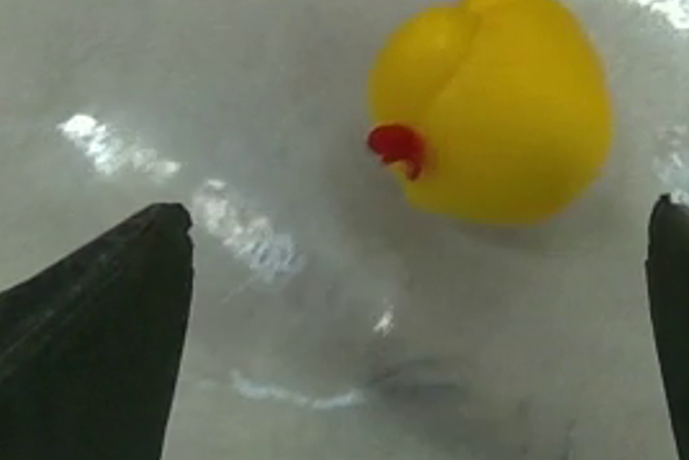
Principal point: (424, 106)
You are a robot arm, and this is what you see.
<question>Using the camera axes x right, y down, z forward, what are the x, y, z coordinates of the yellow toy in m?</question>
<answer>0.009, 0.001, 0.140</answer>
